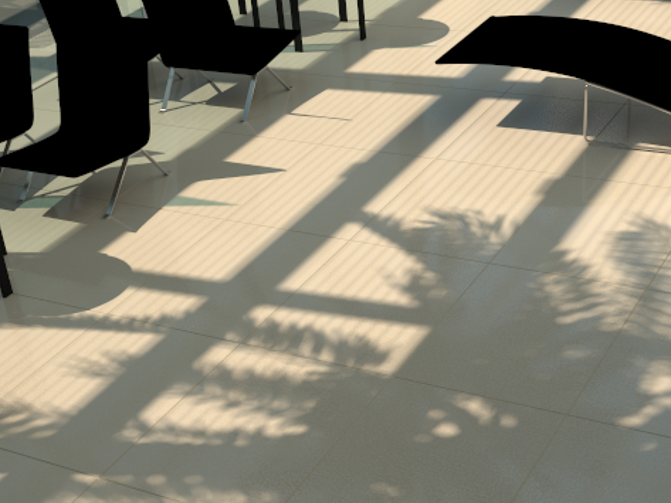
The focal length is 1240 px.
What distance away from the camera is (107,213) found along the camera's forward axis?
741 centimetres

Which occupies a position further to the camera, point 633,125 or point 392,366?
point 633,125

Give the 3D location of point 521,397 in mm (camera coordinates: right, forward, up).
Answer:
(807, 5367, -638)

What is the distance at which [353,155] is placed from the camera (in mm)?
7868

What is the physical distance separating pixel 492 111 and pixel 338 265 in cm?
222

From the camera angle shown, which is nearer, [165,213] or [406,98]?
[165,213]

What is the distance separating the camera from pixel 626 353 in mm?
5600

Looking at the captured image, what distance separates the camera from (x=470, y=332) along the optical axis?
588cm

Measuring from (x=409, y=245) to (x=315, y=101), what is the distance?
234 centimetres

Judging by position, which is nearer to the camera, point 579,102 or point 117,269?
point 117,269

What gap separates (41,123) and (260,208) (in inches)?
93.7

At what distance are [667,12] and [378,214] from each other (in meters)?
3.84

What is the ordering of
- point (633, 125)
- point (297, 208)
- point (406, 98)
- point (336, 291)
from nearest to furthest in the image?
point (336, 291) < point (297, 208) < point (633, 125) < point (406, 98)

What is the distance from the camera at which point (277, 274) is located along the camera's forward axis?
657cm

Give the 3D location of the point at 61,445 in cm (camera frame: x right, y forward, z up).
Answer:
(-120, 534, -85)

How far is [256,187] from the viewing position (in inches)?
298

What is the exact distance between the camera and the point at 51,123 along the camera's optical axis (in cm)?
886

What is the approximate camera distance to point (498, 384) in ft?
17.9

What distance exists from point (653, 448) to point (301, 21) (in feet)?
20.5

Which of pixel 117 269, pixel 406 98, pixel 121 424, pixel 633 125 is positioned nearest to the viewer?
pixel 121 424

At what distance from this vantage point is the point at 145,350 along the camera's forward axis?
5.99m

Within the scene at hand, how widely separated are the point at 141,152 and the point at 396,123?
5.65ft

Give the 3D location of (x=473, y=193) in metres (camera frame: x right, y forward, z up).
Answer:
(0.79, 7.22, 0.33)
